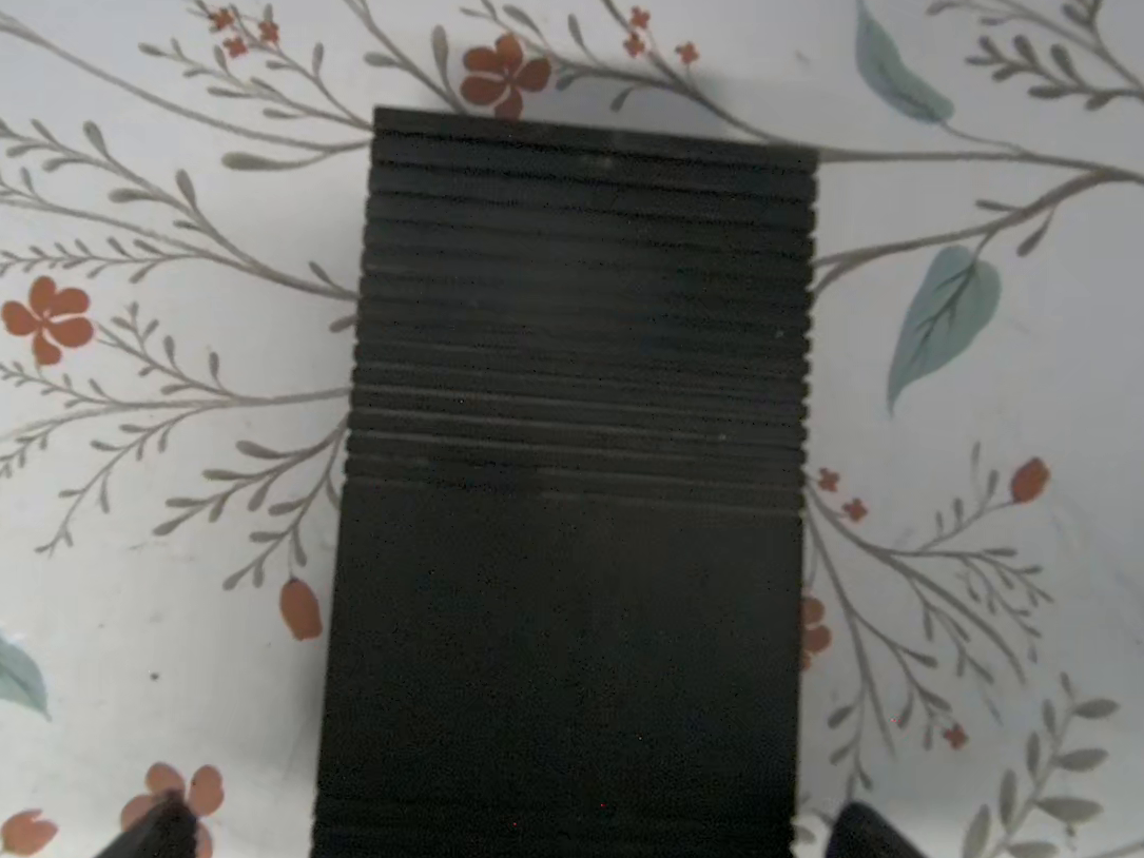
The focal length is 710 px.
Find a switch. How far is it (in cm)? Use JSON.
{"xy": [579, 533], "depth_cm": 10.6}
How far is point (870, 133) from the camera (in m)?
0.134
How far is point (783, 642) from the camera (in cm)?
10.4
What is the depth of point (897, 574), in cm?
12.6
